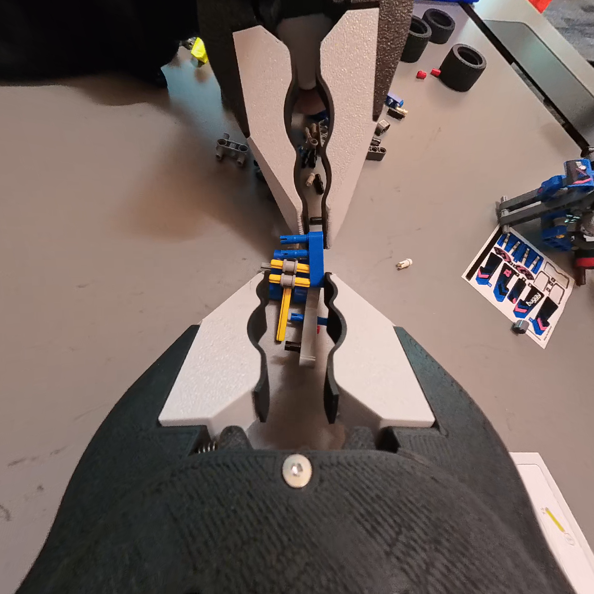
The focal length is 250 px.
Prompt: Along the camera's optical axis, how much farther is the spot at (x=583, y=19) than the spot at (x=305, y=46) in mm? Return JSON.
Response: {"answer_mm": 2330}

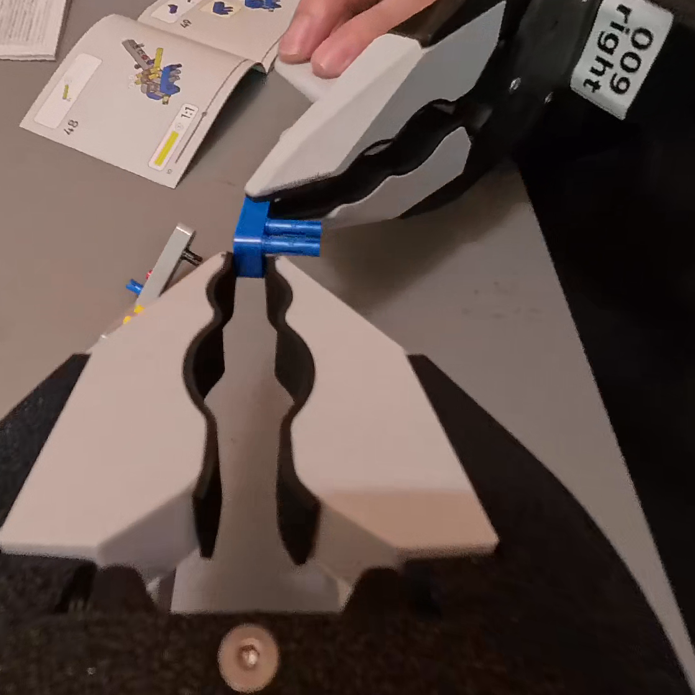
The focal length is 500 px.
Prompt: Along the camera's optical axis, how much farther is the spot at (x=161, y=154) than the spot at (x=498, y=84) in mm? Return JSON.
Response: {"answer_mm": 67}

